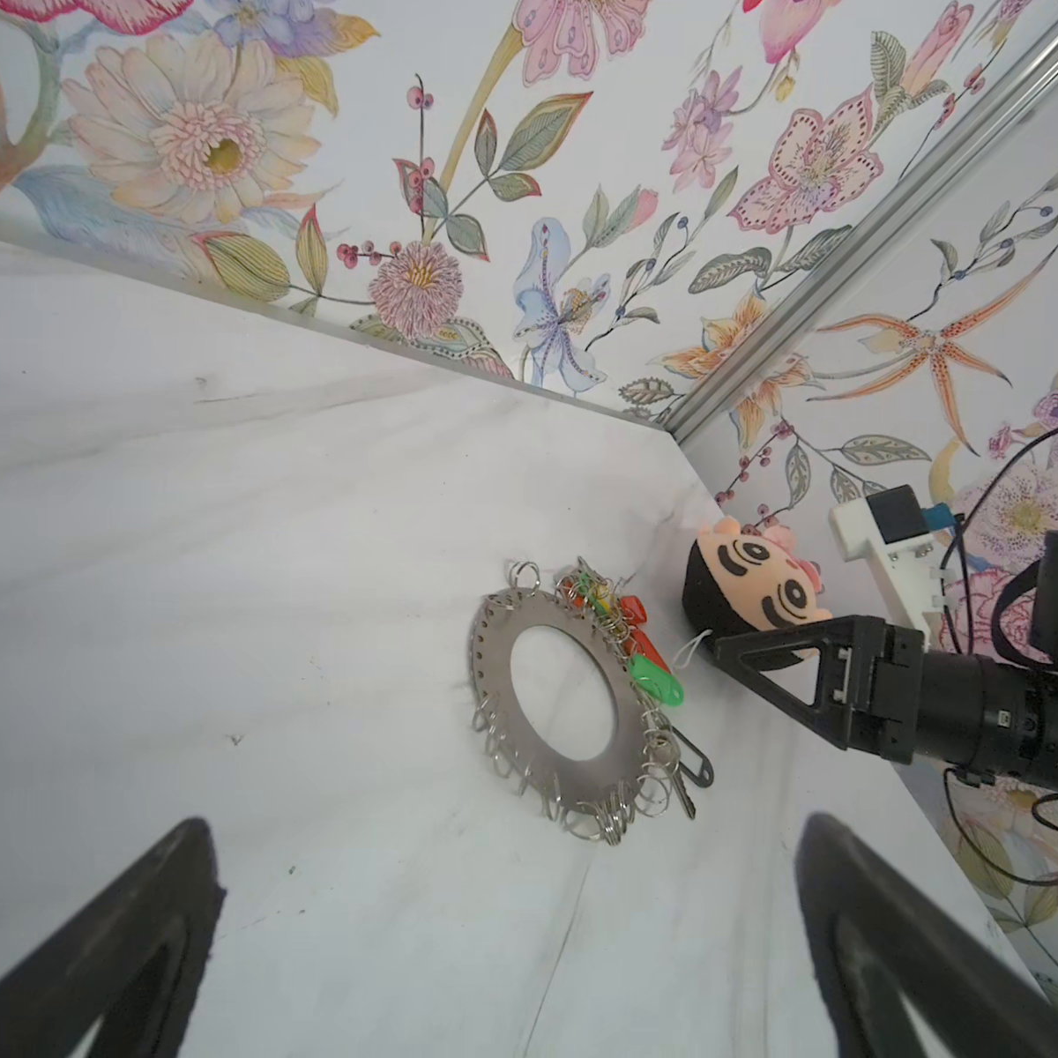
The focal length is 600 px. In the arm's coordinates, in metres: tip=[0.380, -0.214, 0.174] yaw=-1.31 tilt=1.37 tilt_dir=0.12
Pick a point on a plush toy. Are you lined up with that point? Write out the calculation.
Plush toy: pixel (749, 589)
Going straight down, the gripper lands at: (190, 1056)
Gap right in the picture ~ 0.299 m
Gap up in the picture ~ 0.280 m
Picture right, in the arm's axes = (cos(yaw), sin(yaw)) = (cos(-1.31), sin(-1.31)) = (0.258, -0.966)
Picture up, in the arm's axes = (-sin(yaw), cos(yaw)) = (0.966, 0.258)
Move = gap right * picture right + gap up * picture up = 0.299 * (0.258, -0.966) + 0.280 * (0.966, 0.258) = (0.348, -0.217) m
New position = tip + move = (0.380, -0.214) + (0.348, -0.217) = (0.728, -0.431) m
Distance to move = sqrt(0.348**2 + (-0.217)**2) = 0.410 m
Lined up (within 0.02 m)? 0.410 >= 0.02, so no
